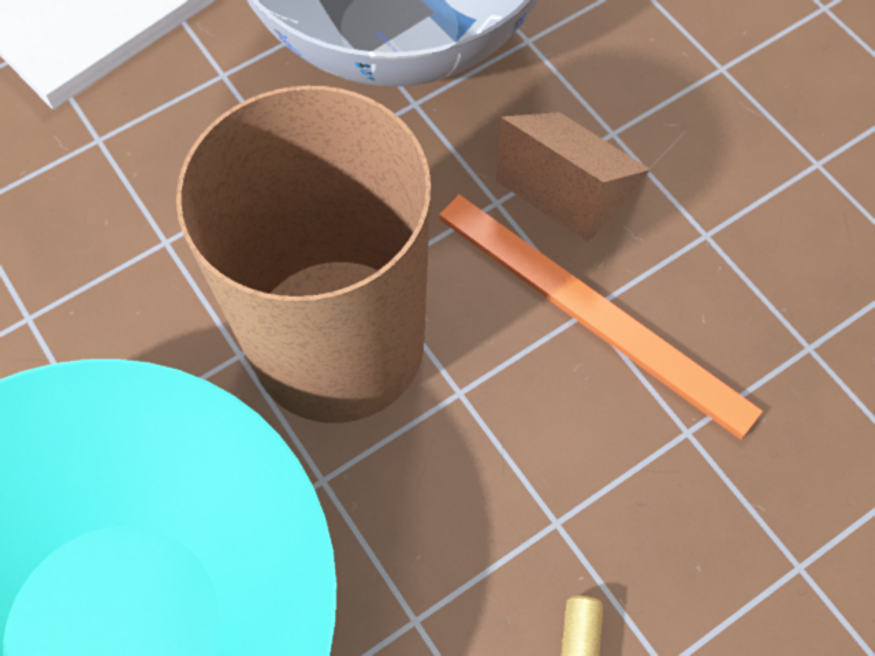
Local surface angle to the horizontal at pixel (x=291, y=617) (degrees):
48
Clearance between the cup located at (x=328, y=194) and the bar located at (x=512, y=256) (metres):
0.031
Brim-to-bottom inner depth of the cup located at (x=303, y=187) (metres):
0.095
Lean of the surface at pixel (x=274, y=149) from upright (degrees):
2
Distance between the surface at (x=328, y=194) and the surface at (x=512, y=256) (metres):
0.075
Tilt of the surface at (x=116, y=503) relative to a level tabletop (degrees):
44
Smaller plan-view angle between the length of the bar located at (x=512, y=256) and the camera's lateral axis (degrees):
40
